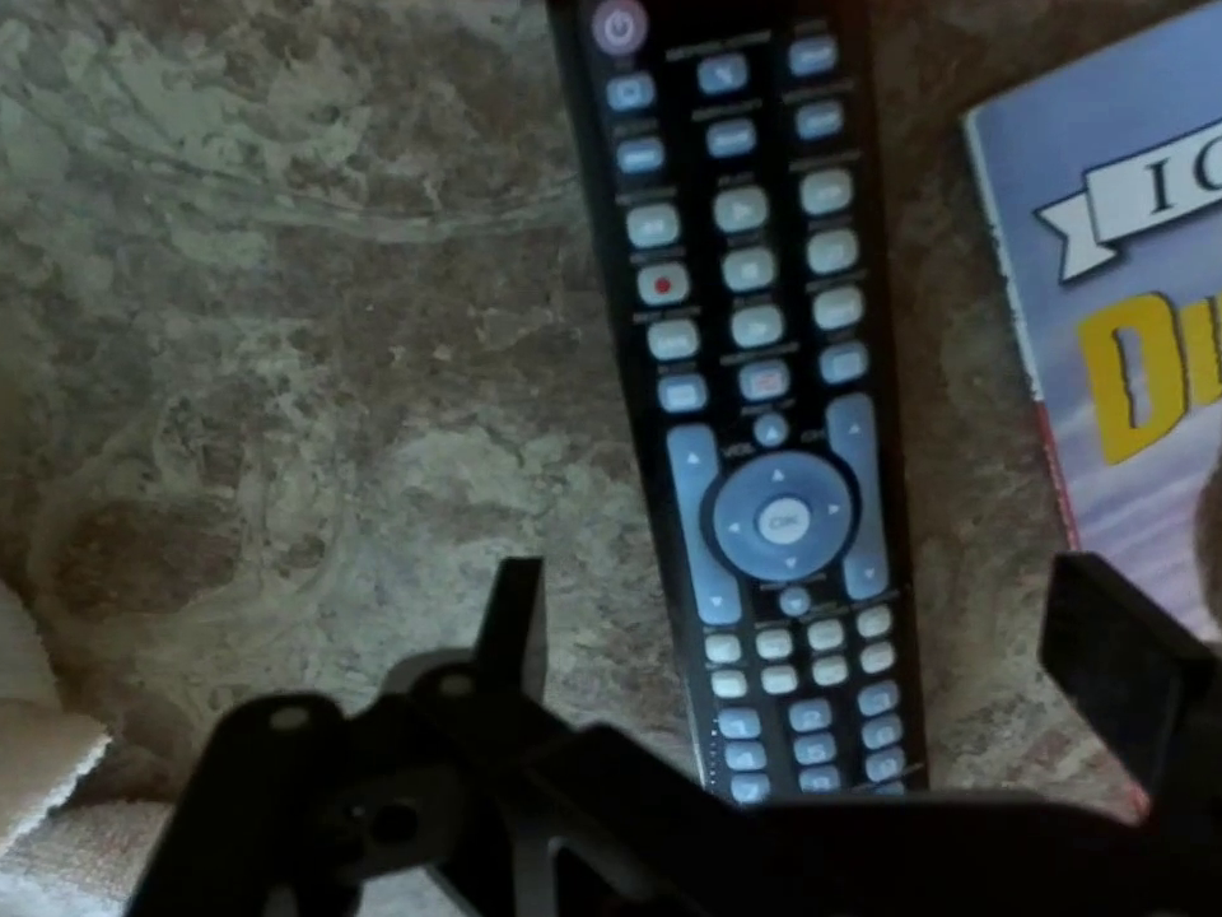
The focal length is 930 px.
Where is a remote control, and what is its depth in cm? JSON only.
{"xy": [718, 87], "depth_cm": 13.8}
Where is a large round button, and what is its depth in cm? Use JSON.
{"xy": [780, 513], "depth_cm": 16.5}
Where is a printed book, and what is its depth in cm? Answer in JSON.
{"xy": [1206, 167], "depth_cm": 16.8}
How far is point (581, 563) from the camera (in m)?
0.198
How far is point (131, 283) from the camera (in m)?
0.172
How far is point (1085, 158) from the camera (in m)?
0.166
